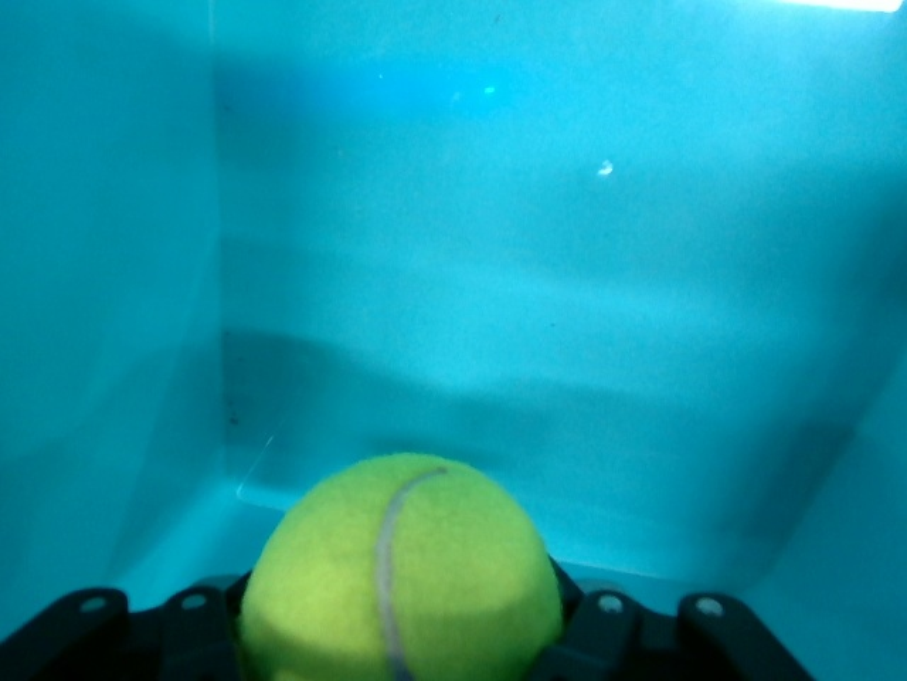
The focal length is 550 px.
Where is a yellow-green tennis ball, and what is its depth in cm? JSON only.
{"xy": [407, 571], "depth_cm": 9.7}
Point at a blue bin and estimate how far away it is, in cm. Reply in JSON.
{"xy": [577, 247], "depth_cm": 16.9}
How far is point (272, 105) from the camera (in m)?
0.157
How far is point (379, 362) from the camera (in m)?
0.192
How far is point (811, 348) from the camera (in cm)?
17.9
